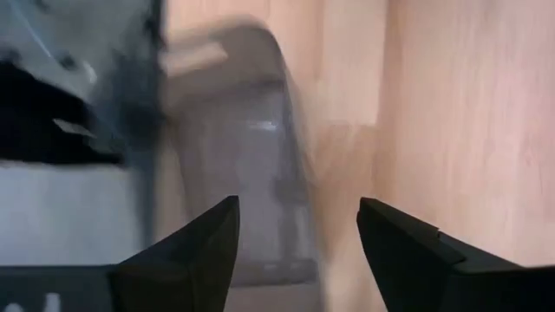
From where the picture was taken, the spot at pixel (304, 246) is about 23.1 centimetres away.
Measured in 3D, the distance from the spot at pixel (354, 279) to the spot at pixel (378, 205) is 15.2 centimetres.
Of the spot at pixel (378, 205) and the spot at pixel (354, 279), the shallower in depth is the spot at pixel (378, 205).
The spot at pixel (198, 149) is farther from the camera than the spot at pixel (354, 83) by 3.7 centimetres.
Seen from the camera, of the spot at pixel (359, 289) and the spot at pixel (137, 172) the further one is the spot at pixel (137, 172).
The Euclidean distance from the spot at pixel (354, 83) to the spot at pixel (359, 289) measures 16.1 centimetres.
